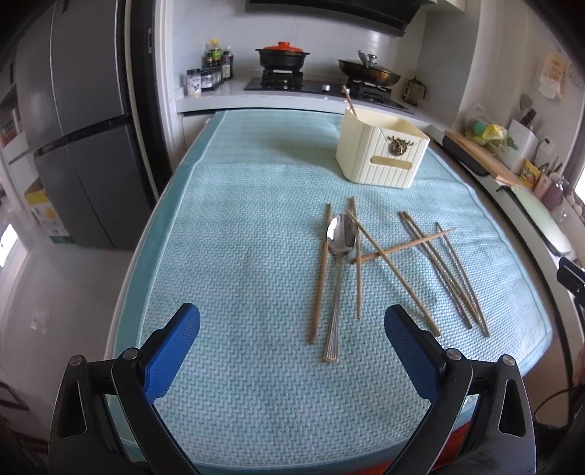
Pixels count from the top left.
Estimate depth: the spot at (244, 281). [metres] 0.265 m
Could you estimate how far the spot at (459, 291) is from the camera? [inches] 10.7 in
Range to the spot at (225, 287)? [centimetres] 25.7 cm
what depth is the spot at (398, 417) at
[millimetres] 162 mm
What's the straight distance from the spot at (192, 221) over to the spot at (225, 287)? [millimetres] 132 mm
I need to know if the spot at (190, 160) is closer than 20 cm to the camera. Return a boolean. False
